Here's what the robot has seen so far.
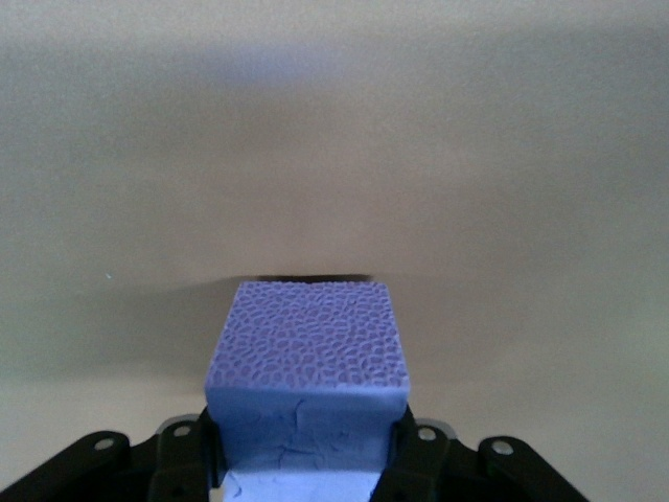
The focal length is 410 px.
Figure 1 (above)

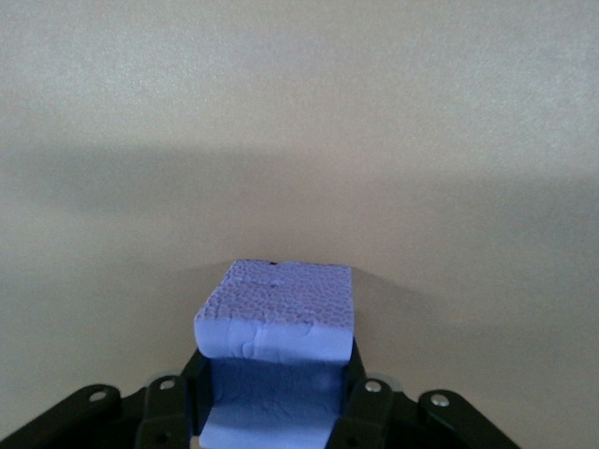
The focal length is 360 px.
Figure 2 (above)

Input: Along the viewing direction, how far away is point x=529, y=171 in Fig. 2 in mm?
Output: 157 millimeters.
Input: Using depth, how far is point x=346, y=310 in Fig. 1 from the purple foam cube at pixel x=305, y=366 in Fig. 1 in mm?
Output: 33 millimeters.
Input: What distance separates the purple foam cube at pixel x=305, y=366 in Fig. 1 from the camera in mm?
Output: 122 millimeters.
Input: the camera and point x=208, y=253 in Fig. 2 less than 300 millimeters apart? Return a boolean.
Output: True
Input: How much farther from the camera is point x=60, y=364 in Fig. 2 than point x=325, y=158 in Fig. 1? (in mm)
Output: 70 millimeters.
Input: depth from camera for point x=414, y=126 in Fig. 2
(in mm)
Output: 158 millimeters.
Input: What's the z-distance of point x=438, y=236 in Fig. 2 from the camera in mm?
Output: 169 millimeters.
